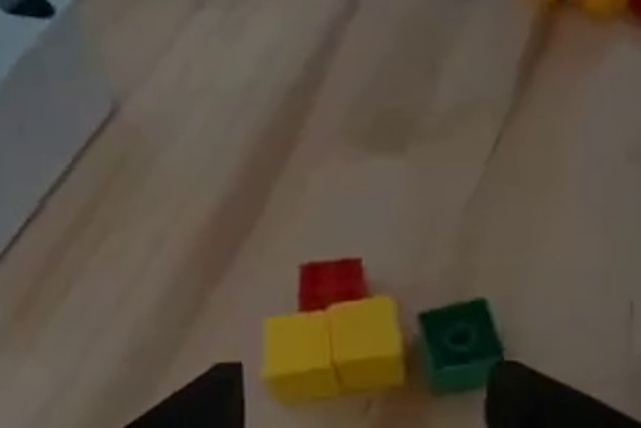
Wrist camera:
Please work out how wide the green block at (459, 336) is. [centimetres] 3.3 cm
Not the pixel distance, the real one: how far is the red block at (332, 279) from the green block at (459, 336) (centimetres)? 6.7 cm
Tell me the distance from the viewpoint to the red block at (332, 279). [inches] 12.7 in
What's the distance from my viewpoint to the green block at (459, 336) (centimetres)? 29.1 cm
